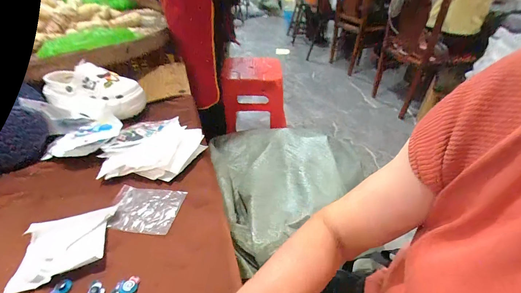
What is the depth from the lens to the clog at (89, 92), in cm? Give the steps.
Edges: (42, 78), (146, 98)
Actual size parallel to the image plane ≈ 26.3 cm
Apparent size = √((146 − 42)² + (98 − 78)²) = 106 px
Focal length ≈ 250 px
Distance from the camera = focal length × actual size ÷ apparent size = 250 × 26.3 ÷ 106 = 62.0 cm
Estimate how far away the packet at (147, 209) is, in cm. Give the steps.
Edges: (113, 201), (179, 208)
Actual size parallel to the image plane ≈ 11.1 cm
Apparent size = √((179 − 113)² + (208 − 201)²) = 66 px
Distance from the camera = focal length × actual size ÷ apparent size = 250 × 11.1 ÷ 66 = 42.0 cm
